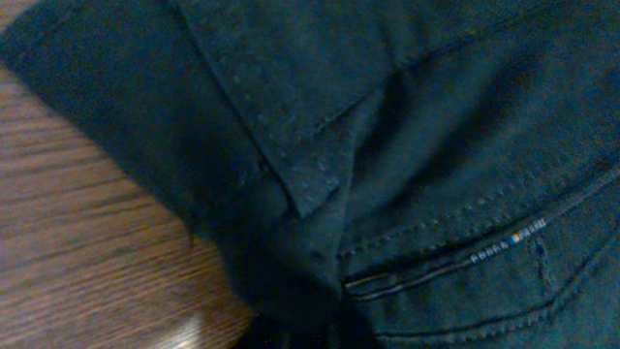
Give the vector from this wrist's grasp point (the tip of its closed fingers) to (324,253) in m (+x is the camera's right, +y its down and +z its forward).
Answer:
(0.006, -0.008, 0.010)

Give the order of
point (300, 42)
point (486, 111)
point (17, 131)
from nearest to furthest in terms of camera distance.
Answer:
1. point (17, 131)
2. point (300, 42)
3. point (486, 111)

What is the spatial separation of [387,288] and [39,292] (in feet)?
0.350

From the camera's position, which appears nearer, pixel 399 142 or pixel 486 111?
pixel 399 142

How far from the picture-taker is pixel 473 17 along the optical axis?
5.96 inches

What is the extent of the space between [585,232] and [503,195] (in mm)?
56

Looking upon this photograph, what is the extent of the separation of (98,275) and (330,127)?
8.6 centimetres

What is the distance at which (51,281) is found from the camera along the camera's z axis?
8.0cm

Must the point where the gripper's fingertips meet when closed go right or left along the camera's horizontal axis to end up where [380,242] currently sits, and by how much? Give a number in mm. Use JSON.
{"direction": "right", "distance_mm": 28}

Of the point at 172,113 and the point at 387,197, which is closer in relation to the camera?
the point at 172,113

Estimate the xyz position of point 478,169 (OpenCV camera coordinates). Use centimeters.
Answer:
(7.7, -0.2, 14.0)

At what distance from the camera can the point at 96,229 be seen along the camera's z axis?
3.34 inches

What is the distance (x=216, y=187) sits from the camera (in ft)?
0.327

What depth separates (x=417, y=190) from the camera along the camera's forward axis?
129 millimetres

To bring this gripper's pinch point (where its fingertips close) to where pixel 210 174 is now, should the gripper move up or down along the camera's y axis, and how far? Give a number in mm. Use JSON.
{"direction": "up", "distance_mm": 35}

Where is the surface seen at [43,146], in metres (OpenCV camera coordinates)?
(-0.068, -0.007, 0.080)

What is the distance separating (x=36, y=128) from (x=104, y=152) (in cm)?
1.6

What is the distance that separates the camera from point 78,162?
84 millimetres

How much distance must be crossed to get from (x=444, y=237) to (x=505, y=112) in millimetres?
72

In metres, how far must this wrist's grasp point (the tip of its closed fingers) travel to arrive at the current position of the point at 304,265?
0.008

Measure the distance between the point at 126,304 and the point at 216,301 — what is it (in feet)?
0.083

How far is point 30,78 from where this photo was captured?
79 mm

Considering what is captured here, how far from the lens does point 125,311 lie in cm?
8.7

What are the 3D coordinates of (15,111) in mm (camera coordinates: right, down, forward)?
(-73, -15, 78)

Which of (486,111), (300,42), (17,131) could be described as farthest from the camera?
(486,111)

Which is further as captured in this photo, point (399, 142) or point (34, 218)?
point (399, 142)

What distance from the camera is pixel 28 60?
3.12 inches
